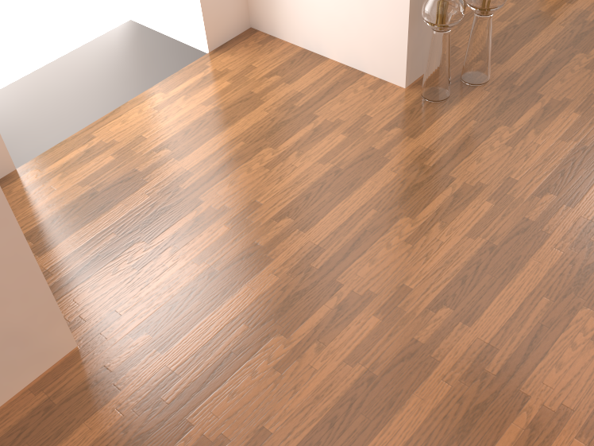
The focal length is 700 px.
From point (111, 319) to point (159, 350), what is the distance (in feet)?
0.84

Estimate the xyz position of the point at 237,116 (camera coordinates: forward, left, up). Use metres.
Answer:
(3.62, 0.30, 0.54)

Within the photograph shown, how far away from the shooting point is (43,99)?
422cm

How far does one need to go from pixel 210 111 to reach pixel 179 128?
199mm

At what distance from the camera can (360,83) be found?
376 cm

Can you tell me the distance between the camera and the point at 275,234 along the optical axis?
298 cm

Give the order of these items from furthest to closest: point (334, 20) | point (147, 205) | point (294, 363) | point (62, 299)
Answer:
point (334, 20)
point (147, 205)
point (62, 299)
point (294, 363)

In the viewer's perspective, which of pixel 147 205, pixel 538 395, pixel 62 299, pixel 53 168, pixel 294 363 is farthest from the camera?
pixel 53 168

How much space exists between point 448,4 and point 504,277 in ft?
4.24

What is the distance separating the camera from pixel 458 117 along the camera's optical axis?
348 centimetres

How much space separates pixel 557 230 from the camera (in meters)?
2.89

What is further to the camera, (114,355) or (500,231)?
(500,231)

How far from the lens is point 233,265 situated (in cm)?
287

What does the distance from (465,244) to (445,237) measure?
9 cm

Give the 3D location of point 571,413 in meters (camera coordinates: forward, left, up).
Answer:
(2.29, -0.90, -0.62)

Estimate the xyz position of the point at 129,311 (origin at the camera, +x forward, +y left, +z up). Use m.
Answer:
(2.73, 0.65, -0.34)

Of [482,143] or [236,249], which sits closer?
[236,249]

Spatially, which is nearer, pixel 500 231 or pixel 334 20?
pixel 500 231

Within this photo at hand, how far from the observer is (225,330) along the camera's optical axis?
2.63 meters

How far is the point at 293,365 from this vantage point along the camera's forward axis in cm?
250

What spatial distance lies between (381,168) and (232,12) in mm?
1489

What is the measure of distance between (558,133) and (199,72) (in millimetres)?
1914

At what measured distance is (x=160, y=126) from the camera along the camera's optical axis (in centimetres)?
360
